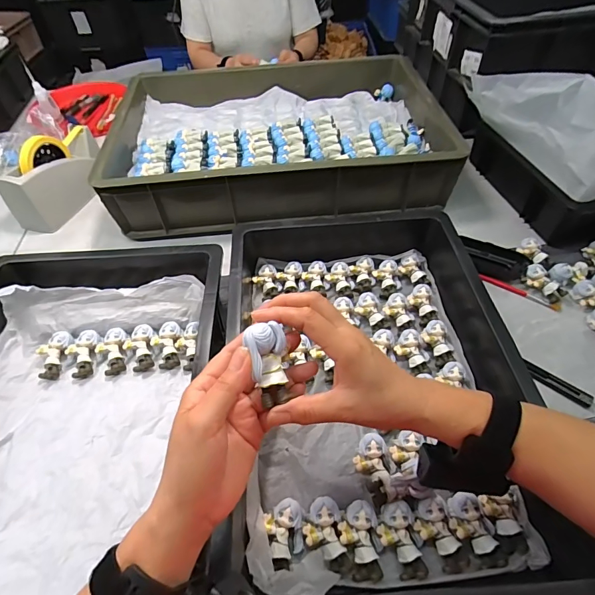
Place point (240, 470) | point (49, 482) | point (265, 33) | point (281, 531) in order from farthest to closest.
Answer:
point (265, 33) → point (49, 482) → point (281, 531) → point (240, 470)

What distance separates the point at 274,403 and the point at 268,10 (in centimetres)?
110.3

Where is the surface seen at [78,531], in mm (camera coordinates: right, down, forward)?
(-208, 223, 360)

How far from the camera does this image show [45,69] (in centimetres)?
130.9

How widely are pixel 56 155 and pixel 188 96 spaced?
0.281 meters

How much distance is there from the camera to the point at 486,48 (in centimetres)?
58.4

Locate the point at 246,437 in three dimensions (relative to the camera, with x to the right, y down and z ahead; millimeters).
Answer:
(-37, 102, 276)

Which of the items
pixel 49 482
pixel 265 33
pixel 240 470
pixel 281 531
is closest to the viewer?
pixel 240 470

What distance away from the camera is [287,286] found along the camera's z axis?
53.8 cm

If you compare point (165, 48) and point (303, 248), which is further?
point (165, 48)

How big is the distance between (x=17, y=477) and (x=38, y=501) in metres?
0.038

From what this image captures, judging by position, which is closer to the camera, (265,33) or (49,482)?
(49,482)

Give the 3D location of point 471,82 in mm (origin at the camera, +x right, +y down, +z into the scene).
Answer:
(275, -340, 597)

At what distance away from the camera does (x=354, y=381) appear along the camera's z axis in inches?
10.75

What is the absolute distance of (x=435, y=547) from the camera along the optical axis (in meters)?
0.345

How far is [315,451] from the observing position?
1.338 feet

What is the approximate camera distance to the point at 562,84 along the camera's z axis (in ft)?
1.691

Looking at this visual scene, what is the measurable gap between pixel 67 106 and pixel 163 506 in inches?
38.53

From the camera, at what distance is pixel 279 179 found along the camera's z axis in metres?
0.588

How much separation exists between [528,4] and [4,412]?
4.498ft

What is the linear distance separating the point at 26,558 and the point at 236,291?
320 mm

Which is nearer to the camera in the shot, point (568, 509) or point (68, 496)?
point (568, 509)

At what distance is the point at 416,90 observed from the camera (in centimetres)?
69.7
